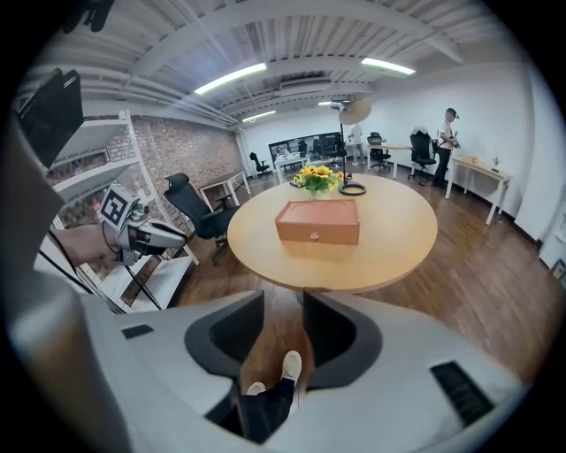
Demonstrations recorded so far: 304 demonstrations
**Give me the range from the camera to the box at pixel column 317, row 221.**
13.8 in.

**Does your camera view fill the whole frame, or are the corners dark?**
The corners are dark, because the wide fisheye view is roughly circular.

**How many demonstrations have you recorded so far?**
304 demonstrations

**Which is nearest the camera out of the point at column 269, row 285 and the point at column 294, row 312?**
The point at column 294, row 312.

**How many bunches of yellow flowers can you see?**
One bunch

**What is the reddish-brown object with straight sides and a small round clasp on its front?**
It is a closed box.

**Quick one: depth of the point at column 199, row 246?**
77.1 in.

